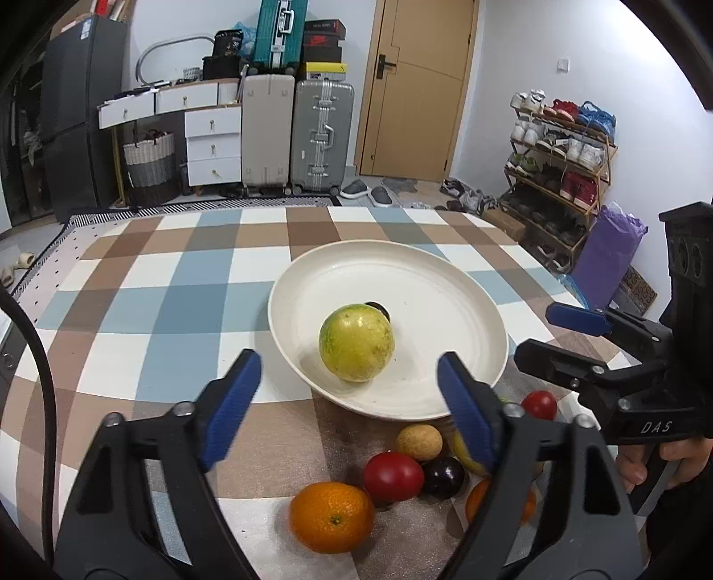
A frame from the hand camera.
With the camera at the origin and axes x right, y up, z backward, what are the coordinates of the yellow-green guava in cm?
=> (0.5, -3.5, -15.1)
